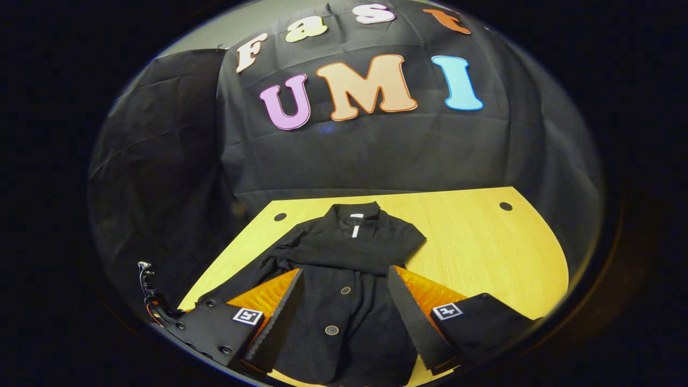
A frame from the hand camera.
### What's the distance from my viewpoint to point 389,207? In mm, please. Number only.
553

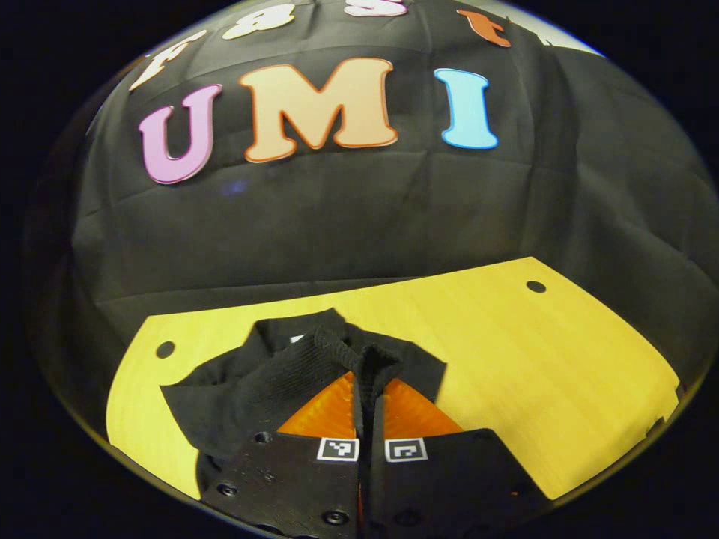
### What's the distance from my viewpoint to point 413,435? In mm, please. Number only.
71

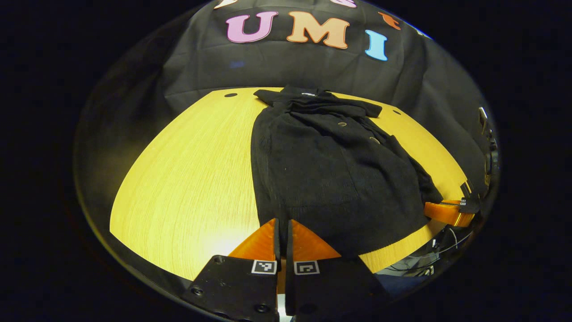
### What's the distance from my viewpoint to point 318,263? In mm, please. Number only.
62

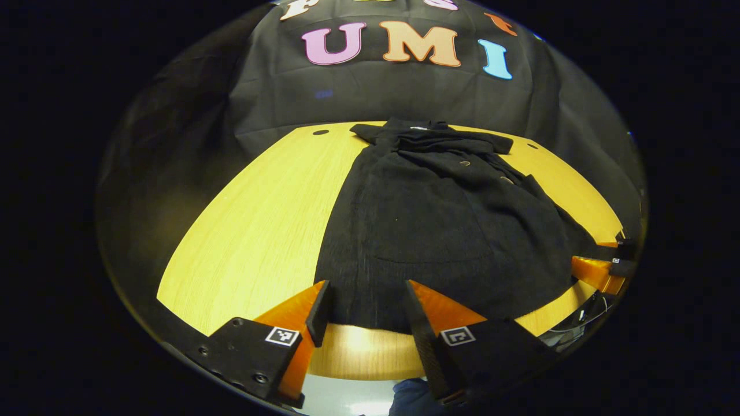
### What's the distance from my viewpoint to point 317,145? In mm, please. Number only.
398

